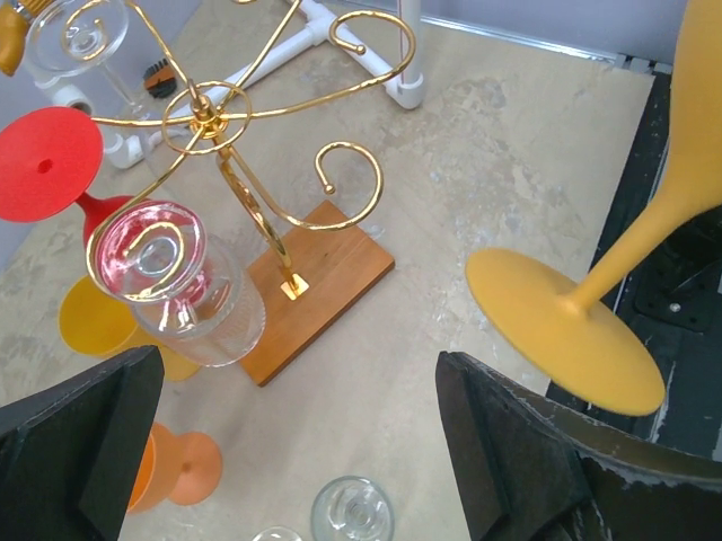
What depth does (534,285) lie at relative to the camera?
0.170m

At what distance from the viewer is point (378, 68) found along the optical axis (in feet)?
2.220

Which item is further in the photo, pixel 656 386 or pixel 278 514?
pixel 278 514

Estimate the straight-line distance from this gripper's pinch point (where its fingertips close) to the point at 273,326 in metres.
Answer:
0.413

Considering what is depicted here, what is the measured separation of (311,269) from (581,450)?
20.07 inches

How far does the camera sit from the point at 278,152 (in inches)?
26.32

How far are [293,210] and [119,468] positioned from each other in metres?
0.536

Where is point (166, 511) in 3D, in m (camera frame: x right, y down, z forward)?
(-0.209, 0.258, 0.499)

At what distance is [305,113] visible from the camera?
69.2 centimetres

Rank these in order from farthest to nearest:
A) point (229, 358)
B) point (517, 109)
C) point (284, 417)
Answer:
point (517, 109) → point (284, 417) → point (229, 358)

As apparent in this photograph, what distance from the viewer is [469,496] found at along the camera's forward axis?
115 mm

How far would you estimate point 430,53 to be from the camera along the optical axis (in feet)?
2.345

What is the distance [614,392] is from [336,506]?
0.415 m

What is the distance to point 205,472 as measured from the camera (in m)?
0.509

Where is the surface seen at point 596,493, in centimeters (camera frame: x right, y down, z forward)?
(3.0, 2.9, 6.4)

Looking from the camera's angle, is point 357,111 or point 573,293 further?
point 357,111

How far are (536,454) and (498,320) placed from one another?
0.233ft

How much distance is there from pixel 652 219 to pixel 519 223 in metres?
0.461

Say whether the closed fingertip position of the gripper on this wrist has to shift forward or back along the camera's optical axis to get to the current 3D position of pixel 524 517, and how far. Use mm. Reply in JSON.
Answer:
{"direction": "back", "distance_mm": 61}

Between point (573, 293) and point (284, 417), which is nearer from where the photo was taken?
point (573, 293)

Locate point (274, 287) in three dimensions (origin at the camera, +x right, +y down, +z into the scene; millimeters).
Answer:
(-103, 21, 569)

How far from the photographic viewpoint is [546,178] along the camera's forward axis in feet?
2.029

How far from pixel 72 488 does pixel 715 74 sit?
171 millimetres

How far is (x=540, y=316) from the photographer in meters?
0.158

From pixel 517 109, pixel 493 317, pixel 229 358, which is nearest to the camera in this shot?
pixel 493 317

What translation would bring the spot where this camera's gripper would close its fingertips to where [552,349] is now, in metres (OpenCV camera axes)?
(0.076, -0.002, 0.001)

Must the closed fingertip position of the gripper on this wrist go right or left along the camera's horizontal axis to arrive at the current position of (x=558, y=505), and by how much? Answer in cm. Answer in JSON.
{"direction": "right", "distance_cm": 4.9}
